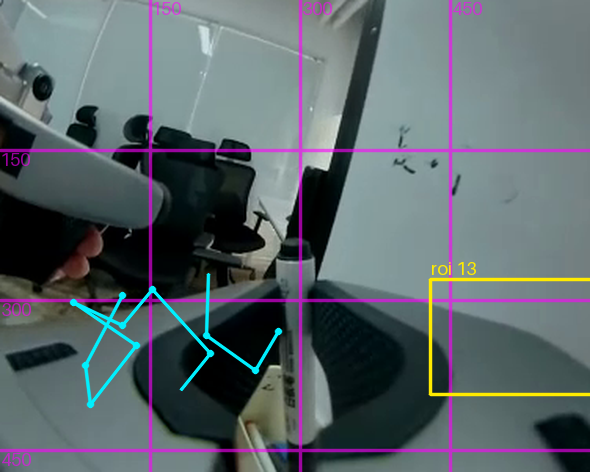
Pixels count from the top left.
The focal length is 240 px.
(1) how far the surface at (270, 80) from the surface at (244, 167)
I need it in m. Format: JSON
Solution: {"value_m": 0.9}
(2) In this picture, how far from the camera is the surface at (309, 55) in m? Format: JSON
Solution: {"value_m": 1.9}
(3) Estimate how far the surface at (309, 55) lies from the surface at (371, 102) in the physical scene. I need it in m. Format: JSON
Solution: {"value_m": 2.5}
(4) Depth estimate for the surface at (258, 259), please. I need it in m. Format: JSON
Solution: {"value_m": 2.6}
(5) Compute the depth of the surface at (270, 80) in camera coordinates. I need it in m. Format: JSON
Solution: {"value_m": 2.0}
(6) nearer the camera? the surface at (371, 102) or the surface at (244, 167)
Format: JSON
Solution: {"value": "surface at (371, 102)"}
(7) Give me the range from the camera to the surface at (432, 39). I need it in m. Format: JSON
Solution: {"value_m": 0.1}
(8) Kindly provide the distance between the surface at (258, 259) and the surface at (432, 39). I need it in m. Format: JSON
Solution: {"value_m": 2.6}
